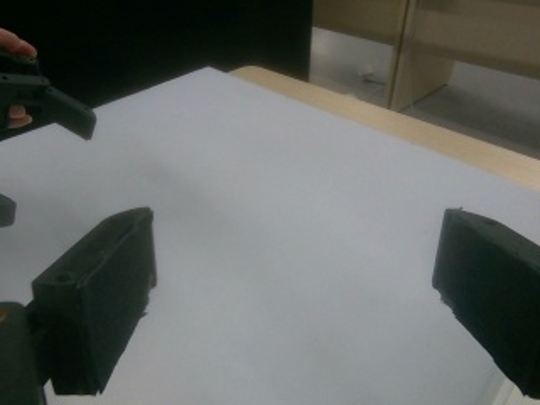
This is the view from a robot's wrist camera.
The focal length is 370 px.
From where the picture was taken, pixel (453, 73) is about 2.2m away.
The Euclidean distance from pixel (436, 17) to pixel (486, 149) measures 1.3m.
Relative to the camera, pixel (338, 71) sits at a depth of 2.3m.
The 3D distance between pixel (453, 73) and pixel (338, 71) comes to 0.7m.
